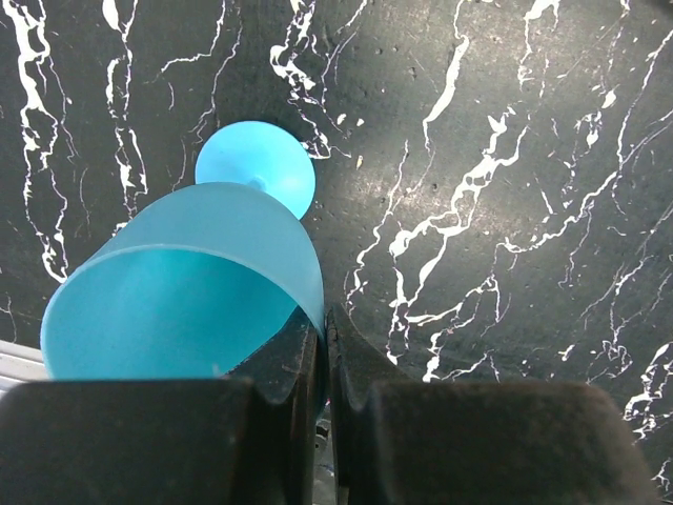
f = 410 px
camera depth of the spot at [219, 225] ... 11 centimetres.
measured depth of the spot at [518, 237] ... 28 centimetres.
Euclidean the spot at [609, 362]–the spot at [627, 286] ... 7 centimetres.
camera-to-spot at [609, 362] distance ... 32 centimetres.
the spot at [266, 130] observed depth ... 25 centimetres.
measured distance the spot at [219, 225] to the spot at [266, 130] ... 15 centimetres.
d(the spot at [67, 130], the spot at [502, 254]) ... 30 centimetres.
